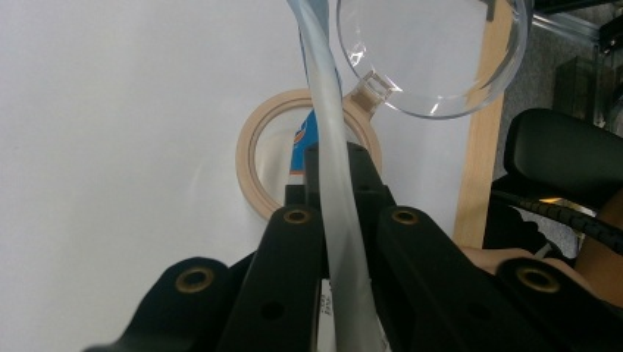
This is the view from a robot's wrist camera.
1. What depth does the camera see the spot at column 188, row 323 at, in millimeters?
52
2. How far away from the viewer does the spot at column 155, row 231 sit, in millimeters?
237
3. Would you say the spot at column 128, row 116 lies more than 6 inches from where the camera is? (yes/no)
Yes.
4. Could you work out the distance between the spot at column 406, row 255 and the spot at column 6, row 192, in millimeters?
284
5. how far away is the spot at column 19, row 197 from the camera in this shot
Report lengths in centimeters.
22.5
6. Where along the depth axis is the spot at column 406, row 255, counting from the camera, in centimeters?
6.5
